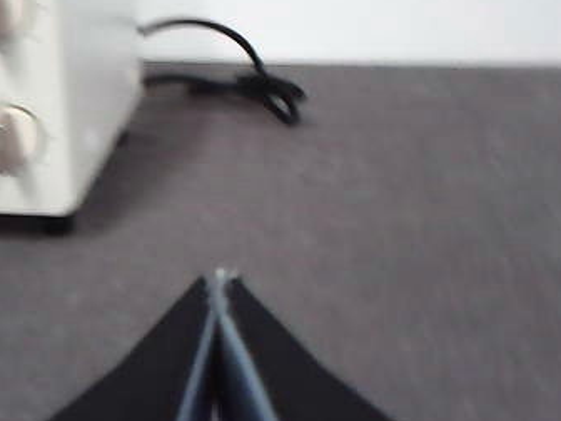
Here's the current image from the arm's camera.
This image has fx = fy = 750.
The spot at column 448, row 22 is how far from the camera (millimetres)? approx. 789 mm
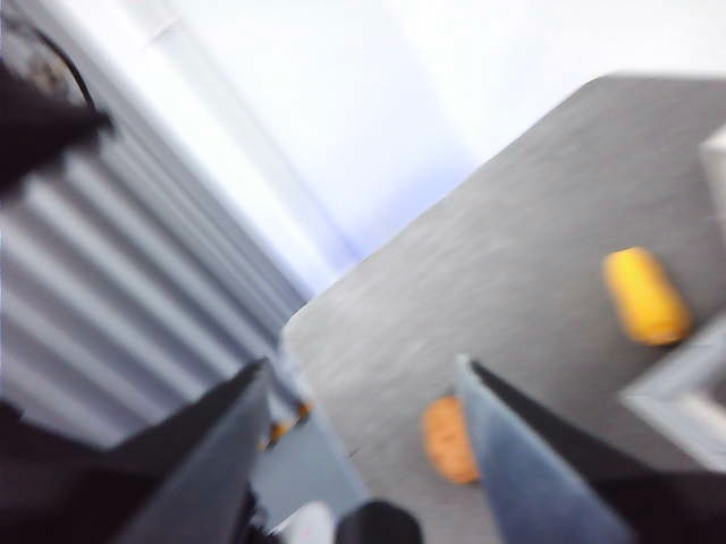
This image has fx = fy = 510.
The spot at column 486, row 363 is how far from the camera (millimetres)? approx. 588 mm
